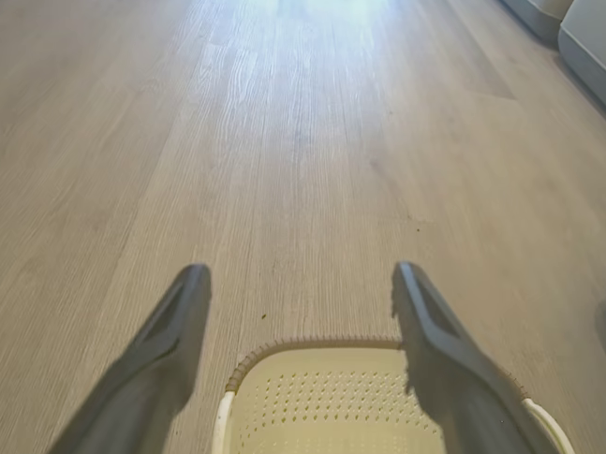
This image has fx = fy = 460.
- The spot at column 318, row 432 and the spot at column 489, row 222: which one is nearer to the camera? Answer in a sentence.
- Of the spot at column 318, row 432 and the spot at column 489, row 222, nearest the camera position is the spot at column 318, row 432.
- Find how much deeper the spot at column 527, row 109 is than the spot at column 401, row 183 in this image. [cm] Roughly is fine. Answer in a sentence.
- The additional distance from the camera to the spot at column 527, row 109, beyond the spot at column 401, row 183, is 37 cm.
- Give me the depth of the basket at column 318, row 451. [cm] Roughly is fine. Answer in a sentence.
- The basket at column 318, row 451 sits 50 cm from the camera.
- What depth would a depth sensor at the camera report for the spot at column 36, row 229? [cm] Roughly is fine. Answer in a sentence.
- In this image, the depth of the spot at column 36, row 229 is roughly 68 cm.
- Depth reading at the spot at column 497, row 128? [cm] Roughly is fine. Answer in a sentence.
- Along the camera's viewing axis, the spot at column 497, row 128 is 117 cm out.
- camera to the spot at column 393, row 348 distance pls
[cm] Roughly is fine. Answer in a sentence.
- The z-distance from the camera to the spot at column 393, row 348 is 46 cm.
